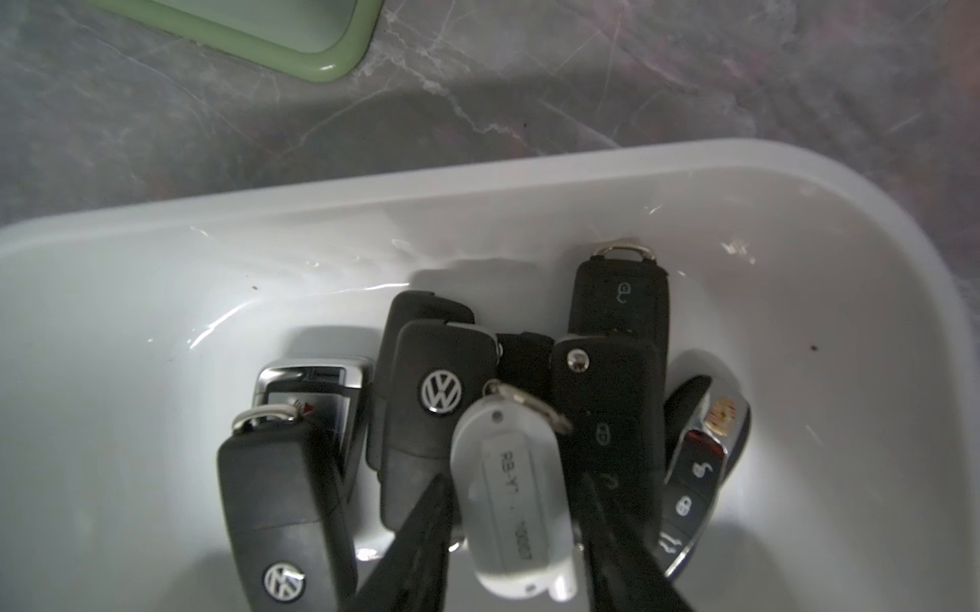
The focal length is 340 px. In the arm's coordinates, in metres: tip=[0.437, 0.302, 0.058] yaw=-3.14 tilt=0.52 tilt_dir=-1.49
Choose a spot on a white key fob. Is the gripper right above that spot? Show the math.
White key fob: pixel (510, 487)
Where the gripper would land: (506, 494)
Error right in the picture: about 0.001 m
Error up in the picture: about 0.008 m
Picture right, in the arm's axes = (cos(yaw), sin(yaw)) = (cos(-3.14), sin(-3.14)) = (-1.000, -0.002)
Picture up, in the arm's axes = (-sin(yaw), cos(yaw)) = (0.002, -1.000)
Move = error right * picture right + error up * picture up = 0.001 * (-1.000, -0.002) + 0.008 * (0.002, -1.000) = (-0.001, -0.008) m
New position = tip + move = (0.437, 0.302) + (-0.001, -0.008) = (0.436, 0.294) m
Length of the move = sqrt((-0.001)^2 + (-0.008)^2) = 0.008 m
Lined up (within 0.02 m)? 0.008 < 0.02, so yes
